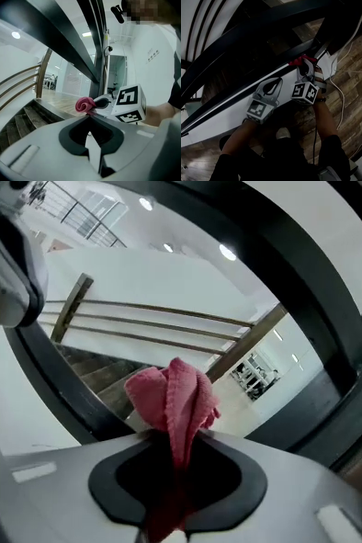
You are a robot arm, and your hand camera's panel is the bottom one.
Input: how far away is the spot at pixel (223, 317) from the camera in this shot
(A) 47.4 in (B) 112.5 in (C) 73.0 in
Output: (A) 47.4 in
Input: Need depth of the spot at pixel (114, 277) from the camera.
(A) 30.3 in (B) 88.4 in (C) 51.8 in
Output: (C) 51.8 in
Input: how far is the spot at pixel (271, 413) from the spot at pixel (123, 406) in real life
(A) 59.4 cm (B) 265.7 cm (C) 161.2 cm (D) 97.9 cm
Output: (B) 265.7 cm
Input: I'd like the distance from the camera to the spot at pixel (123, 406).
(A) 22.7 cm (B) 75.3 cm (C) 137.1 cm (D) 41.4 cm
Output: (B) 75.3 cm
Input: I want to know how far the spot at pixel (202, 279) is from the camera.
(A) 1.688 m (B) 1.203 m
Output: (B) 1.203 m
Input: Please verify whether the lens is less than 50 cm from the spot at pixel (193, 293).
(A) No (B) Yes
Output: (A) No
